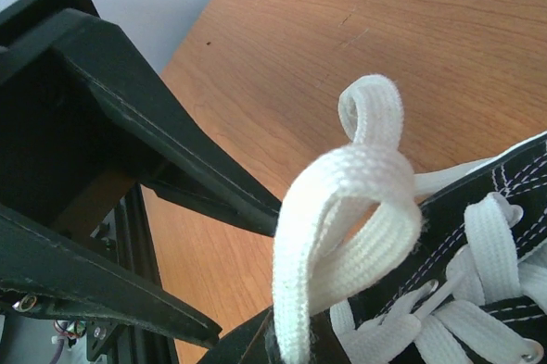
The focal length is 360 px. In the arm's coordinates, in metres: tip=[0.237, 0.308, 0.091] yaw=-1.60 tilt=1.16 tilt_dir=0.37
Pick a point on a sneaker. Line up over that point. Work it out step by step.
Sneaker: pixel (470, 332)
Going straight down, the gripper lands at: (428, 362)
Gap right in the image: about 0.035 m
Gap up in the image: about -0.002 m
Image right, in the arm's axes = (cos(yaw), sin(yaw)) = (cos(-1.60), sin(-1.60)) = (-0.029, -1.000)
Image up, in the arm's axes = (-sin(yaw), cos(yaw)) = (1.000, -0.029)
Move = gap right * image right + gap up * image up = 0.035 * (-0.029, -1.000) + (-0.002) * (1.000, -0.029) = (-0.003, -0.035) m
New position = tip + move = (0.237, 0.308) + (-0.003, -0.035) = (0.234, 0.273) m
Length of the move = sqrt((-0.003)^2 + (-0.035)^2) = 0.035 m
Lined up to begin with (within 0.02 m)? 0.035 >= 0.02, so no
